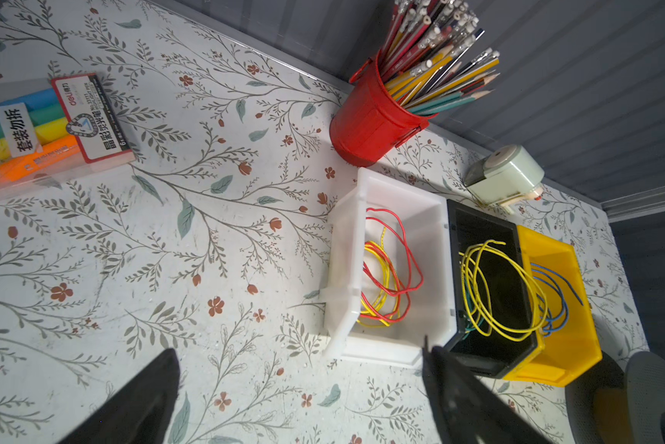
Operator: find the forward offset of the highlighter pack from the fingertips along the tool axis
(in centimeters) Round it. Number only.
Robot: 18
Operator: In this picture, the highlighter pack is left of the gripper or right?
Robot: left
